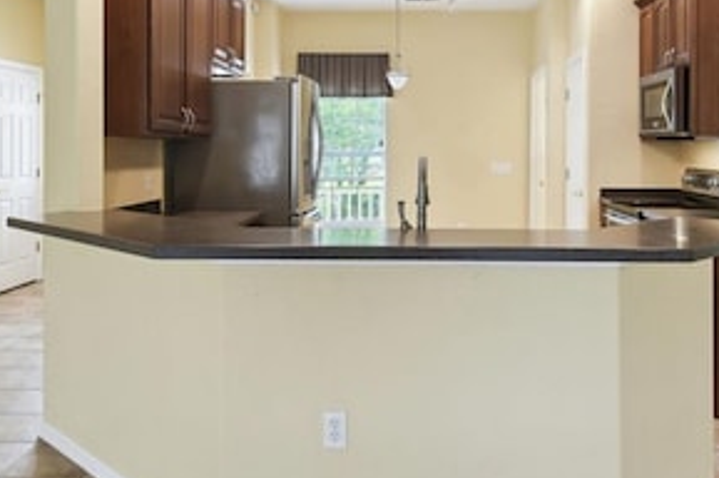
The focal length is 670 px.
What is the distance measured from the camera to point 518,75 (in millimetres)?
7270

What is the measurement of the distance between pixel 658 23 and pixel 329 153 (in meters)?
4.06

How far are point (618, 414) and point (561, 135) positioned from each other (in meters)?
4.39

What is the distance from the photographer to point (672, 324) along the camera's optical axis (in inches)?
89.0

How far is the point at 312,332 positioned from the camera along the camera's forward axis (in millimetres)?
2179

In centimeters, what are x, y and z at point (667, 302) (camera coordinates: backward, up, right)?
(-222, -21, 104)

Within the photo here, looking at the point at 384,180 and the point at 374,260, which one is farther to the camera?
the point at 384,180

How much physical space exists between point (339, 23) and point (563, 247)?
6.03 metres

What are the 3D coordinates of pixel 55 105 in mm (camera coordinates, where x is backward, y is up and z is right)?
(-3095, 613, -1340)

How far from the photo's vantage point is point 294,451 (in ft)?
7.35

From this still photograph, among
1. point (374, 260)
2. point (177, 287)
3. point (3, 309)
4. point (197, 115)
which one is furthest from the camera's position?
point (3, 309)

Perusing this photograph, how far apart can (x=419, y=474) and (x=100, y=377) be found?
55.6 inches

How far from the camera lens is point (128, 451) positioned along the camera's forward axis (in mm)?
2777

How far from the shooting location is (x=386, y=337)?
2.16 meters

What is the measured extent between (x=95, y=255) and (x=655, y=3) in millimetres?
4009

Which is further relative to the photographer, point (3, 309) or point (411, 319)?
point (3, 309)

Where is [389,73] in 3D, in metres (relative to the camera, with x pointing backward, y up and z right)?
(-6.80, 1.73, 0.33)

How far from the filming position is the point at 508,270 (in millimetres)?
2058

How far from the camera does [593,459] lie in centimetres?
212

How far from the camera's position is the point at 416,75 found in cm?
735

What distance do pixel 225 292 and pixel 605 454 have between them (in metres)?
1.27

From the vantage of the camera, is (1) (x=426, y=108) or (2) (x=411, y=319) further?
(1) (x=426, y=108)

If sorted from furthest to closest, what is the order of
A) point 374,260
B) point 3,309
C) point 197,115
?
point 3,309
point 197,115
point 374,260
